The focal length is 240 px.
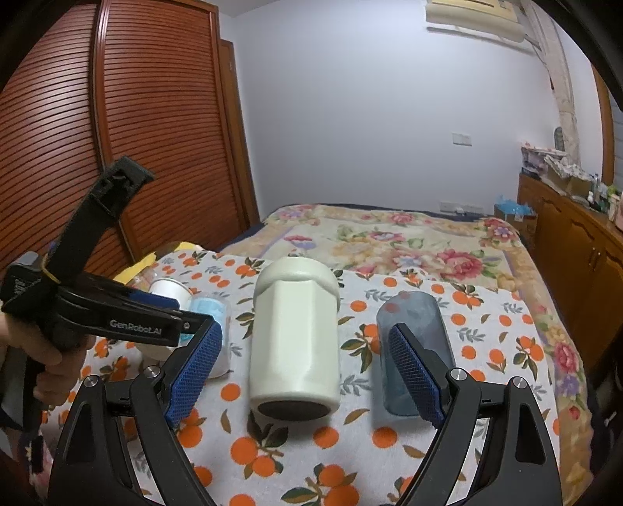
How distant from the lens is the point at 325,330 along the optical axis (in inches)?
7.07

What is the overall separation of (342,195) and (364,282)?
1911mm

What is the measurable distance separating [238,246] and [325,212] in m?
0.559

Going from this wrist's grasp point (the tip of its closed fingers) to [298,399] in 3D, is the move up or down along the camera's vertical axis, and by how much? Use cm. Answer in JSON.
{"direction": "down", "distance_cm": 5.6}

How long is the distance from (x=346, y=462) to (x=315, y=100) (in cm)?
221.6

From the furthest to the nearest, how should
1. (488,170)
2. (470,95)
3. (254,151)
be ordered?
(254,151)
(488,170)
(470,95)

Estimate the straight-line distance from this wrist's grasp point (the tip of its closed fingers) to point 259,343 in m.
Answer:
0.067

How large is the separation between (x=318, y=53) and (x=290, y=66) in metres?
0.282

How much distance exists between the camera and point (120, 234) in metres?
0.684

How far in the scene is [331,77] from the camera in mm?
1586

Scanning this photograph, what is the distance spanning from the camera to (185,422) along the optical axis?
6.52 inches

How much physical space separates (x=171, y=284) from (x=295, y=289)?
168mm

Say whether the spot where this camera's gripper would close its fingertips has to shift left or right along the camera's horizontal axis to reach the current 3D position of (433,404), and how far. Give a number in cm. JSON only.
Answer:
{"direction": "right", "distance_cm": 4.3}

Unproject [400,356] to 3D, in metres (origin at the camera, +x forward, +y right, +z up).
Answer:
(0.098, 0.044, -0.045)

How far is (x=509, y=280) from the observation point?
634 mm

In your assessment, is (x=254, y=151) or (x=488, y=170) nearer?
(x=488, y=170)

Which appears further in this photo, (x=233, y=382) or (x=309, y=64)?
(x=309, y=64)

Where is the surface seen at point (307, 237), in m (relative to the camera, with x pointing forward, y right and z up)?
(1.066, 0.009, 0.093)

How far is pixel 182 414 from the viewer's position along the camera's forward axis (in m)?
0.063

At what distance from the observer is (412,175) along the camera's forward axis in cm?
179.9

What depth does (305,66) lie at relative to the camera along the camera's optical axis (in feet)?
5.206

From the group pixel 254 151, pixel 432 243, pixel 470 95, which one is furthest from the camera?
pixel 254 151

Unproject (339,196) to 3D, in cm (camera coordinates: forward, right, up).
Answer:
(214.5, 31.6, 56.6)

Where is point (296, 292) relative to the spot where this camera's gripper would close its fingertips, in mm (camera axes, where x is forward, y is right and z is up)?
(73, -8, 7)

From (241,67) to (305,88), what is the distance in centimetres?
73.8

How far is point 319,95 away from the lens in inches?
67.37

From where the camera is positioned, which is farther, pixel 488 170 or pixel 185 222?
pixel 488 170
